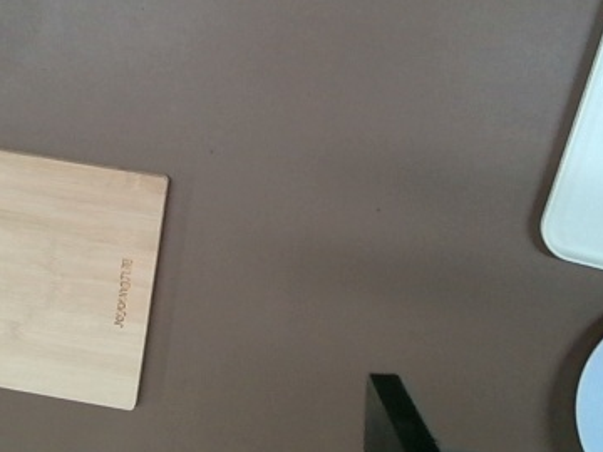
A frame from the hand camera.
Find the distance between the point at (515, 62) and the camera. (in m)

0.608 metres

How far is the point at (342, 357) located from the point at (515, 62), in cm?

32.2 centimetres

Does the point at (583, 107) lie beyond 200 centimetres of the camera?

no

